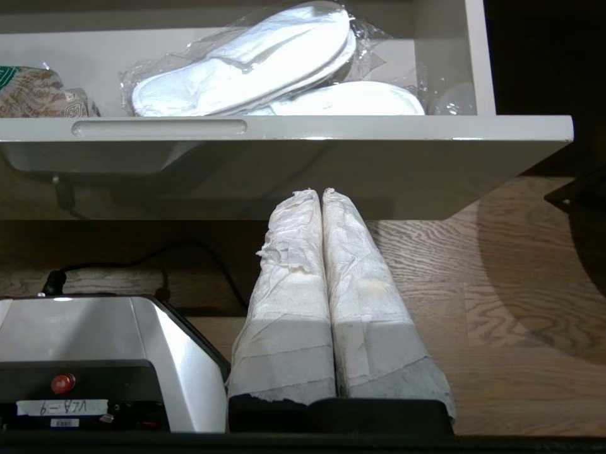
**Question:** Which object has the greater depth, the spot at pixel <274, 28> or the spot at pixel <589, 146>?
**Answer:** The spot at pixel <589, 146>

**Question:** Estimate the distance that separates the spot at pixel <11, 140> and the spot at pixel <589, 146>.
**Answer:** 103.4 centimetres

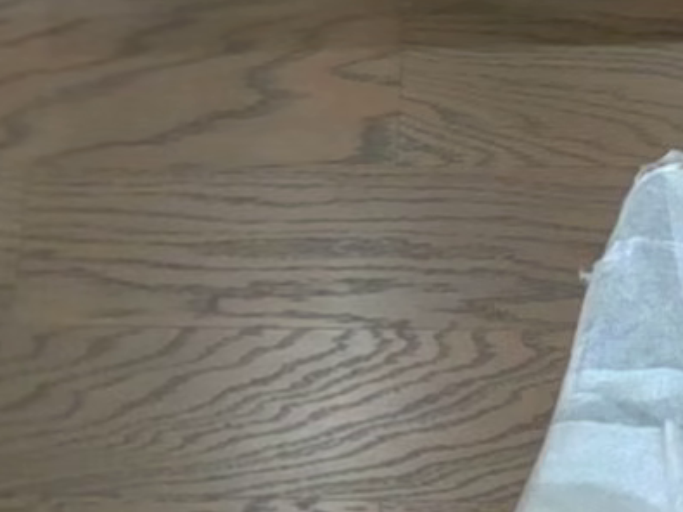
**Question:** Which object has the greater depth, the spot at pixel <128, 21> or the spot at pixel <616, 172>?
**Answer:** The spot at pixel <128, 21>

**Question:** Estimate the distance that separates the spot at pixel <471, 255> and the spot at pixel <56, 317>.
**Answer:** 33.1 centimetres

